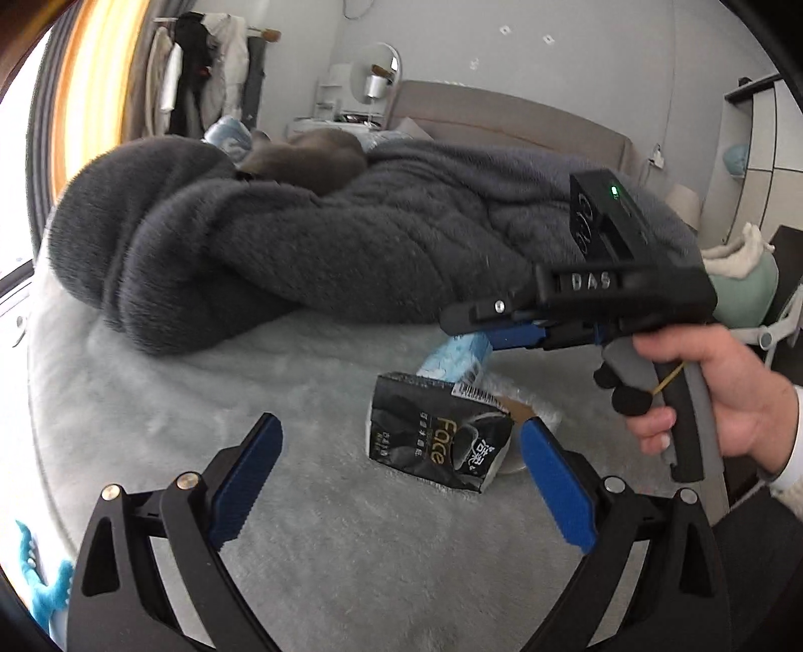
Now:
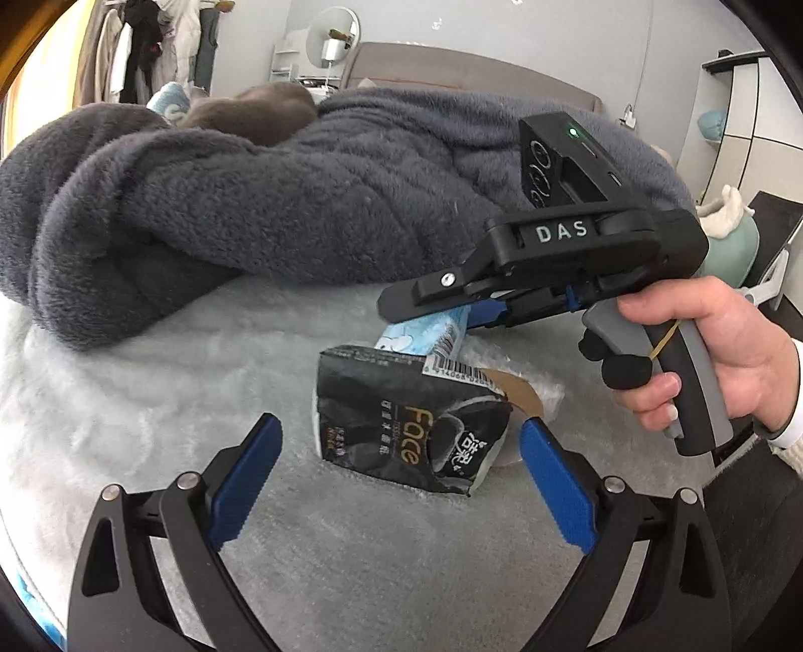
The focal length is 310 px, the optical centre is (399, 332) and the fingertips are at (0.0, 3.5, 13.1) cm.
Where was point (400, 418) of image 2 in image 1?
[433, 426]
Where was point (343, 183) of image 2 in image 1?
[393, 238]
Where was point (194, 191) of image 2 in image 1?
[275, 239]
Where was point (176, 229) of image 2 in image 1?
[256, 267]
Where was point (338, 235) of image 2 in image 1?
[388, 283]
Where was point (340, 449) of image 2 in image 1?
[384, 450]
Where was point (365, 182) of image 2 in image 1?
[411, 237]
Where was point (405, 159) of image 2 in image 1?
[445, 215]
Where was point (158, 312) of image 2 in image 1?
[228, 332]
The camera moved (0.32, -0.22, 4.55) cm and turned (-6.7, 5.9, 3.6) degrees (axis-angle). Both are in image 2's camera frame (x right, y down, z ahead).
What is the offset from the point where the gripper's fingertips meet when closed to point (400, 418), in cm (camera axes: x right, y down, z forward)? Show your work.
Match in image 1: (433, 426)
Lens distortion: small
With the camera's turn undone = (433, 426) rotated by (6.7, -5.9, -3.6) degrees = (405, 386)
Disparity in y = 386 - 418 = -32 px
Pixels from centre = 386 - 332 = 54 px
Depth = (focal length * move down - pixels from centre * move ahead) / disparity = (310 * (-0.22) - 54 * 4.55) / (-32) = (-68.2 - 245.7) / (-32) = -313.9 / (-32) = 9.8 cm
Right of the camera = (x - centre x) * depth / focal length = (400 - 399) * 9.8 / 310 = 0.0 cm
Down from the camera = (y - centre y) * depth / focal length = (418 - 332) * 9.8 / 310 = 2.7 cm
From the fingertips = (right, down, depth) - fingertips = (0.0, 2.7, 9.8) - (0.0, 3.5, 13.1) = (0.0, -0.8, -3.3) cm
Between the fingers? maybe
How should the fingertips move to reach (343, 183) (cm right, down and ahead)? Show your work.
Match in image 1: (393, 238)
Lens distortion: too large to triangulate
Depth ≈ 20.4 cm
Right of the camera ≈ -4.1 cm
Down from the camera ≈ -10.9 cm
From the fingertips = (right, down, depth) - fingertips = (-4.1, -10.9, 20.4) - (0.0, 3.5, 13.1) = (-4.1, -14.4, 7.3) cm
Between the fingers? no
